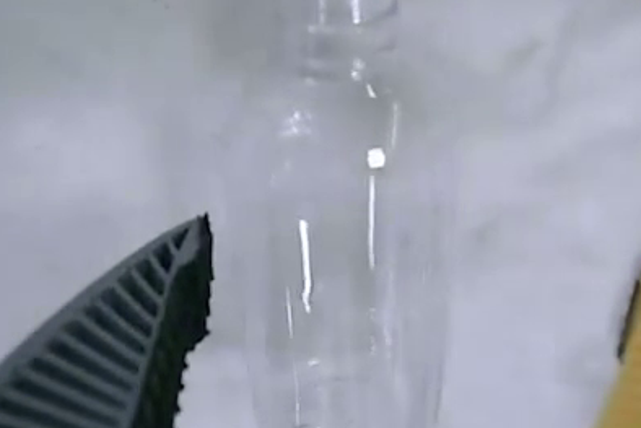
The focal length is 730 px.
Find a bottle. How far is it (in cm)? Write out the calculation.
Location: (339, 187)
Edge pixels: (245, 236), (442, 233)
Size in pixels = sqrt((442 - 245)^2 + (236 - 233)^2) = 197 px
Physical size: about 4.5 cm
Depth = focal length * physical size / size in pixels = 730 * 4.5 / 197 = 16.7 cm
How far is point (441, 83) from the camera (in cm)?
15.0
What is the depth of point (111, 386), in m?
0.092
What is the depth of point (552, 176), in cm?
16.1
